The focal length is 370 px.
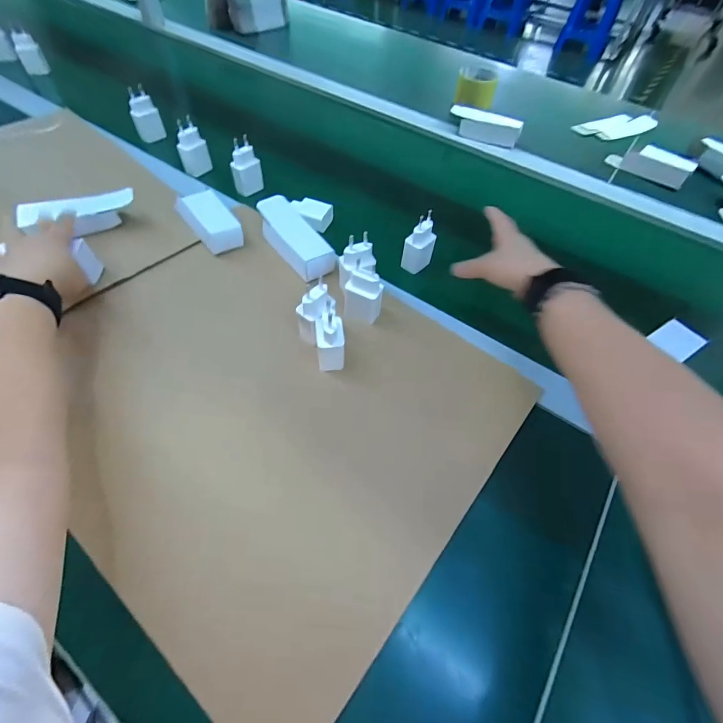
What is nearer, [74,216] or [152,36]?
[74,216]

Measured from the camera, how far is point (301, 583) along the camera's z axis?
1.386 feet

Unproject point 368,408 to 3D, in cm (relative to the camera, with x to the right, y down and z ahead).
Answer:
(1.0, 6.2, 48.6)

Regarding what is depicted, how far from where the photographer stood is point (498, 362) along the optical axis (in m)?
0.437

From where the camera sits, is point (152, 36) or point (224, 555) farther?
point (152, 36)

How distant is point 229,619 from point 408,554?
0.203 metres

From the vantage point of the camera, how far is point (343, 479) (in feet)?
1.539

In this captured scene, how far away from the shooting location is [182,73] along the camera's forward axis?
1.138 metres

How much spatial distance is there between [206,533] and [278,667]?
0.501 ft

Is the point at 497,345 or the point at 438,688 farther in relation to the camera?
the point at 497,345

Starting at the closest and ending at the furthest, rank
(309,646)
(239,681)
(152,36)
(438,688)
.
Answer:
(438,688) < (239,681) < (309,646) < (152,36)

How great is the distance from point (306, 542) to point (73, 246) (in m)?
0.427

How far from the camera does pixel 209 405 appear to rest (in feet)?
1.353

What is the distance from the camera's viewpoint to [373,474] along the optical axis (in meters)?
0.473

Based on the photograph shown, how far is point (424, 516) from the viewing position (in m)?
0.454

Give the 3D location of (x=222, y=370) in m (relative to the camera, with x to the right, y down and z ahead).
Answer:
(-0.158, 0.010, 0.426)

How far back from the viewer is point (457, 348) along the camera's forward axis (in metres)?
0.462

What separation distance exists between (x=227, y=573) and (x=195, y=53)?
133.6 centimetres

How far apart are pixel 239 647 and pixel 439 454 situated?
29.0 cm

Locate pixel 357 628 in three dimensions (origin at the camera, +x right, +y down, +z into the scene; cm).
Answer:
(-0.5, 29.4, 41.3)

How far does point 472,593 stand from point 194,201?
541 millimetres

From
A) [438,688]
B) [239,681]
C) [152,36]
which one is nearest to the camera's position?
[438,688]

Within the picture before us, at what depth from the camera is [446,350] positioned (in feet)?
1.534
